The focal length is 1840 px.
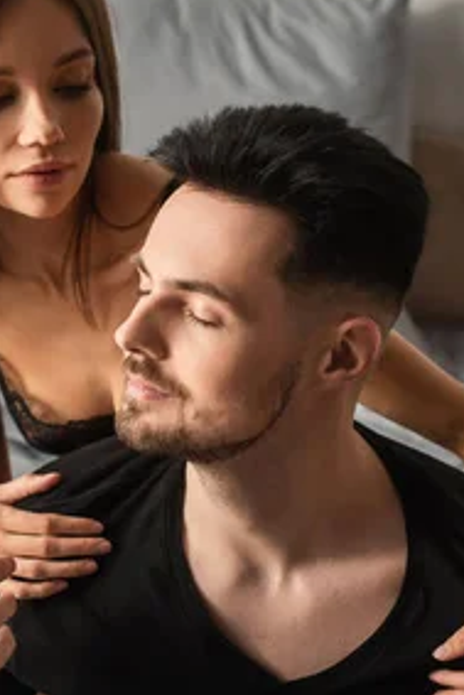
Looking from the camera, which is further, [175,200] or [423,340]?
[423,340]

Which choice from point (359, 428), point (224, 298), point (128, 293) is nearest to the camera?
point (224, 298)

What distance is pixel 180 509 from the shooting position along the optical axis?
1343 mm

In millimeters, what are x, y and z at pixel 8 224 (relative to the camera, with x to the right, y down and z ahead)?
(-208, -115, 1710)

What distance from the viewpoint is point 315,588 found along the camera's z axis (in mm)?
1303

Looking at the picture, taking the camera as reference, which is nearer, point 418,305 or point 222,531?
point 222,531

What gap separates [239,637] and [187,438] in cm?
17

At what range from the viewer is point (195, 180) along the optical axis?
1.26 m

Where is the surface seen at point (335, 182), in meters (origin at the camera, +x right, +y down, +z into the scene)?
(0.07, -0.11, 1.23)

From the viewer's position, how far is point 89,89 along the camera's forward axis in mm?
1619

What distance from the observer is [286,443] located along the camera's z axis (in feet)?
4.15

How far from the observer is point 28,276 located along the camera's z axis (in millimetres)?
1733

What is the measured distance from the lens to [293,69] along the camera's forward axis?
2.72m

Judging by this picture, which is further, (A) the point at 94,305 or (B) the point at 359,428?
(A) the point at 94,305

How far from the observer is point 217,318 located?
122 cm

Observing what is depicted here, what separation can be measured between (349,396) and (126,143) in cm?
143

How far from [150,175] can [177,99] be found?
0.98m

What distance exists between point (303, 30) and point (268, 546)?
5.15 feet

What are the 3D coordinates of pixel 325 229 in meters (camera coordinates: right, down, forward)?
(0.06, -0.08, 1.23)

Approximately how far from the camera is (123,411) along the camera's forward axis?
1226 mm

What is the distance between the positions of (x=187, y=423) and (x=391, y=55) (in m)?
1.62

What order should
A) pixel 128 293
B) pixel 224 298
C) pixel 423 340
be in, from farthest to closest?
pixel 423 340
pixel 128 293
pixel 224 298

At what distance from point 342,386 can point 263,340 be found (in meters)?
0.08
